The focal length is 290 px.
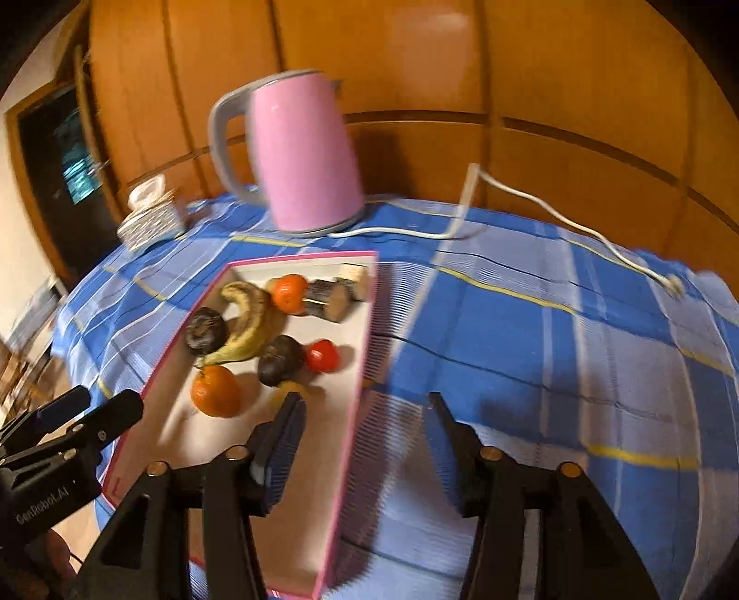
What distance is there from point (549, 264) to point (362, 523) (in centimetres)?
34.8

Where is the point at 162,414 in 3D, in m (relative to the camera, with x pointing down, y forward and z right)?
(0.082, 0.199, -0.181)

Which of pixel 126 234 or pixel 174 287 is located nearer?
pixel 174 287

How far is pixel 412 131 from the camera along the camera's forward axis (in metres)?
0.396

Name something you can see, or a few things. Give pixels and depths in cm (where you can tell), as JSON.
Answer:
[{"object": "pink-rimmed tray", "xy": [356, 393]}, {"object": "small red fruit", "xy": [322, 356], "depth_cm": 20.9}, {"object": "pink electric kettle", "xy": [300, 157], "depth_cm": 31.0}, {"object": "banana", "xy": [250, 319], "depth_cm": 24.2}]

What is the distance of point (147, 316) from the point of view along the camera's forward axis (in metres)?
0.318

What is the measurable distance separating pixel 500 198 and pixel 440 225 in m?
0.150

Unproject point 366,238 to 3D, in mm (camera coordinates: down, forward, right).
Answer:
(-111, 364, 3)

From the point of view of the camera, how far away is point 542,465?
5.83 inches

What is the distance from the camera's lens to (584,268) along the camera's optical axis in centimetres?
28.7

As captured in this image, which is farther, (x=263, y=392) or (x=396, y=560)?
(x=263, y=392)

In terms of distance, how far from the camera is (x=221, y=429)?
0.623 ft

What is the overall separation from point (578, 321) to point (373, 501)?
0.847ft

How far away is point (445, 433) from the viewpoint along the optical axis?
86 millimetres

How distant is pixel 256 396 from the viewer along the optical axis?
0.690ft

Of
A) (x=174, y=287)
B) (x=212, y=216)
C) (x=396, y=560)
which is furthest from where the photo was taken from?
(x=212, y=216)

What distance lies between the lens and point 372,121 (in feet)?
1.346

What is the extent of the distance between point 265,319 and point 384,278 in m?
0.128
